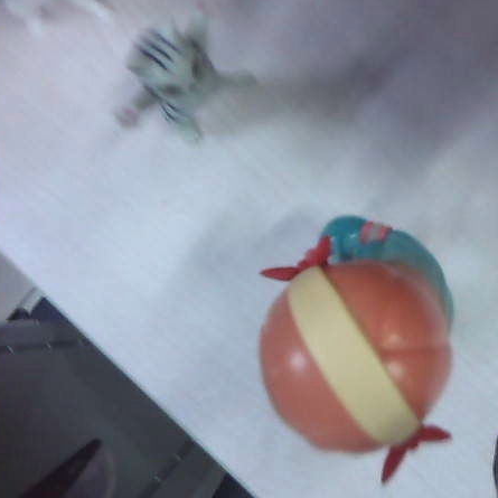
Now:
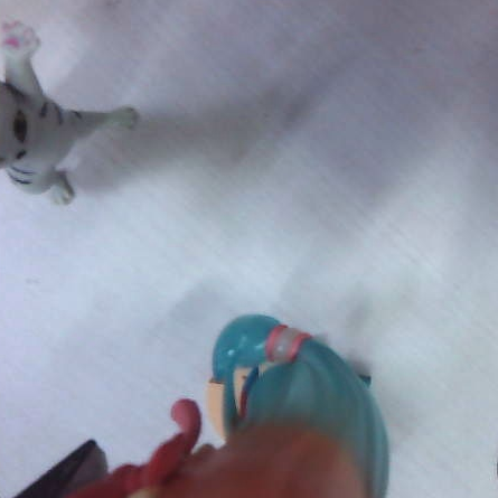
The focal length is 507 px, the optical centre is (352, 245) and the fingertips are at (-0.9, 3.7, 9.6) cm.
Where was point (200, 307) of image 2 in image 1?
[295, 226]
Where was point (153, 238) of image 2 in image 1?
[261, 173]
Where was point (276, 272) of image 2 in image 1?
[355, 201]
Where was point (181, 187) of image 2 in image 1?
[285, 134]
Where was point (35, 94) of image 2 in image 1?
[203, 49]
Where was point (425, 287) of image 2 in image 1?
[475, 218]
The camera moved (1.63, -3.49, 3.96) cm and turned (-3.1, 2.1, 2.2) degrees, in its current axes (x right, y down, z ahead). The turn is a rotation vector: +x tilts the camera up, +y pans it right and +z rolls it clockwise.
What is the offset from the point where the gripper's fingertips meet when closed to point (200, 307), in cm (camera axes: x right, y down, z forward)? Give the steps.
Same point in image 1: (295, 226)
Lens distortion: small
Without the rotation = (295, 226) rotated by (3.1, -2.1, -2.2) degrees = (275, 201)
Parallax in y = 201 − 307 = -106 px
Pixels from centre = 201 − 245 = -44 px
Depth = (focal length × move down − pixels from centre × move ahead) / parallax = (507 × (-3.49) − (-44) × 3.96) / (-106) = (-1769.43 − (-174.24)) / (-106) = -1595.19 / (-106) = 15.0 cm
Right of the camera = (x − centre x) × depth / focal length = (200 − 352) × 15.0 / 507 = -4.5 cm
Down from the camera = (y − centre y) × depth / focal length = (307 − 245) × 15.0 / 507 = 1.8 cm
Offset = (right, down, depth) − fingertips = (-4.5, 1.8, 15.0) − (-0.9, 3.7, 9.6) = (-3.6, -1.9, 5.4) cm
Would the fingertips close on that exact spot? no
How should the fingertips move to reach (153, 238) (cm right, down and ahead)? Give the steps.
Same point in image 1: (261, 173)
Lens distortion: small
Without the rotation = (261, 173) rotated by (3.1, -2.1, -2.2) degrees = (237, 148)
Parallax in y = 148 − 238 = -90 px
Pixels from centre = 148 − 245 = -97 px
Depth = (focal length × move down − pixels from centre × move ahead) / parallax = (507 × (-3.49) − (-97) × 3.96) / (-90) = (-1769.43 − (-384.12)) / (-90) = -1385.31 / (-90) = 15.4 cm
Right of the camera = (x − centre x) × depth / focal length = (153 − 352) × 15.4 / 507 = -6.0 cm
Down from the camera = (y − centre y) × depth / focal length = (238 − 245) × 15.4 / 507 = -0.2 cm
Offset = (right, down, depth) − fingertips = (-6.0, -0.2, 15.4) − (-0.9, 3.7, 9.6) = (-5.1, -3.9, 5.8) cm
Would the fingertips close on that exact spot? no
